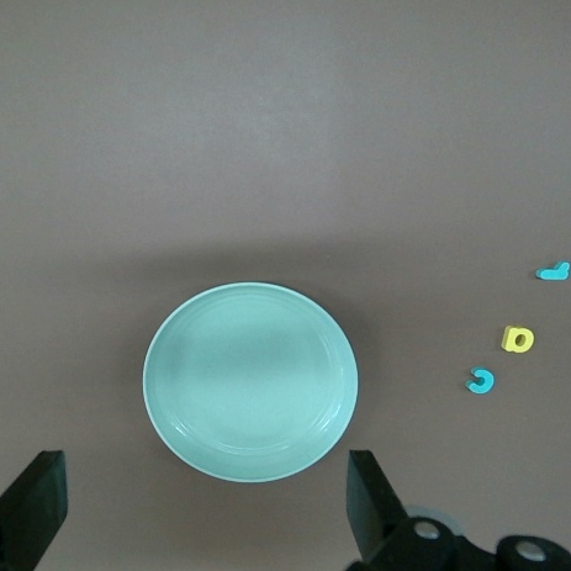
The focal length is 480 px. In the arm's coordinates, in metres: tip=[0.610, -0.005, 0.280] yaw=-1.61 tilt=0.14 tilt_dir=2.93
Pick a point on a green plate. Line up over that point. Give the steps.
Green plate: at (249, 381)
Going straight down, the gripper lands at: (233, 283)
Offset right in the picture ≈ 0.012 m
Offset up in the picture ≈ -0.102 m
Picture right, in the arm's axes = (cos(yaw), sin(yaw)) = (cos(-1.61), sin(-1.61)) = (-0.039, -0.999)
Picture up, in the arm's axes = (-sin(yaw), cos(yaw)) = (0.999, -0.039)
Move = offset right × picture right + offset up × picture up = 0.012 × (-0.039, -0.999) + (-0.102) × (0.999, -0.039) = (-0.102, -0.008) m
New position = tip + move = (0.610, -0.005) + (-0.102, -0.008) = (0.508, -0.013) m
Distance to move = √((-0.102)² + (-0.008)²) = 0.102 m
Lined up already (within 0.02 m)? 0.102 ≥ 0.02, so no
